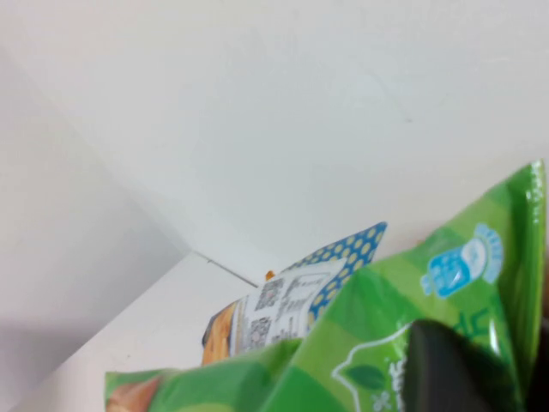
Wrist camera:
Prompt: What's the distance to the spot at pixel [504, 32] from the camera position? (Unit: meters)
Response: 0.185

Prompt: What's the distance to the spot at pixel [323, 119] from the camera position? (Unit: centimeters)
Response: 31.6

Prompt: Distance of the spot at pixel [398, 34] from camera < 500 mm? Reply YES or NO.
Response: YES

